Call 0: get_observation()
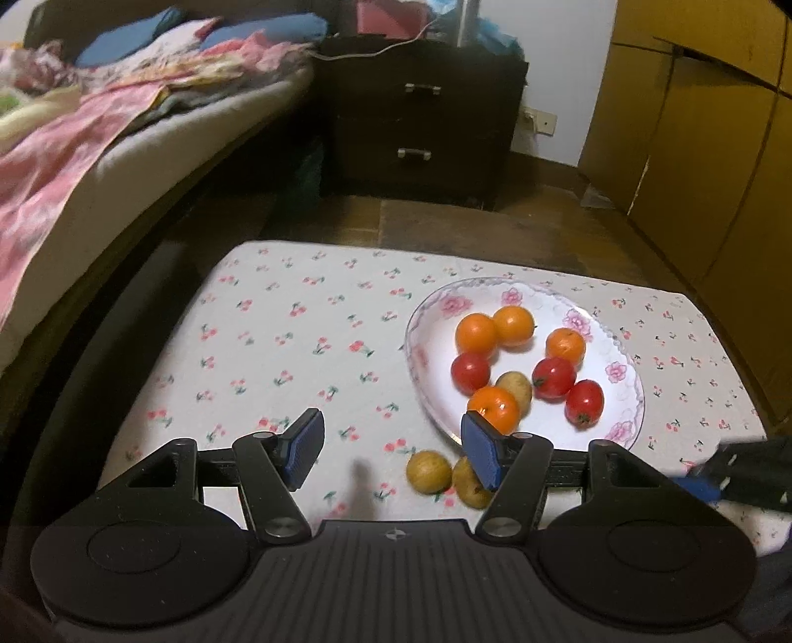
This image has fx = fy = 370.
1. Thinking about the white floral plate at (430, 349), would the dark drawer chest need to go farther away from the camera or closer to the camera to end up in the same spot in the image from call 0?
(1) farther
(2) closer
2
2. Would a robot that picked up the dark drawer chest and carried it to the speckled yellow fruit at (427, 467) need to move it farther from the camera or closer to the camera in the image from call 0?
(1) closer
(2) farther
1
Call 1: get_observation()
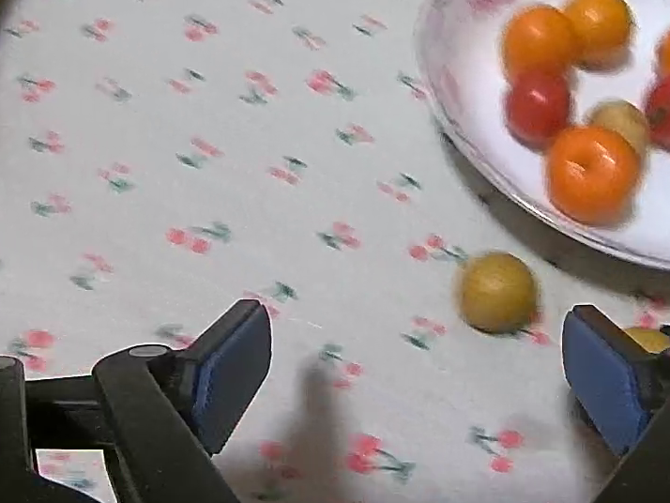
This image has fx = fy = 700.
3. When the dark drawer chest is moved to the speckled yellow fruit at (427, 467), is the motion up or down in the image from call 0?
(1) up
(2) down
2
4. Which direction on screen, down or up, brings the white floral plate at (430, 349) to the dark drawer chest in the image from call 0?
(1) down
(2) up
2
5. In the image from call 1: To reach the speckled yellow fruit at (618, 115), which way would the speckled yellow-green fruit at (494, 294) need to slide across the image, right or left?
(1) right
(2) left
1
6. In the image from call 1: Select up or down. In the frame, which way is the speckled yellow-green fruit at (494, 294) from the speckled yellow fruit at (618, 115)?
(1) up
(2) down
2
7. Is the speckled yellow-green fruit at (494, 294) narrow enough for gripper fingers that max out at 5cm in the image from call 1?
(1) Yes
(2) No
1
